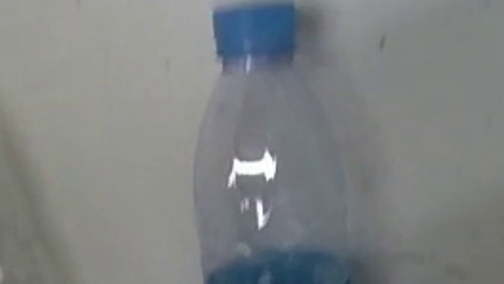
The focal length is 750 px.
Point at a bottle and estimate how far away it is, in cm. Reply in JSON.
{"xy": [271, 167], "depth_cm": 34.3}
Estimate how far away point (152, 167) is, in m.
0.367
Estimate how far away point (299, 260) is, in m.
0.337
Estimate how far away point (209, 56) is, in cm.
33.7
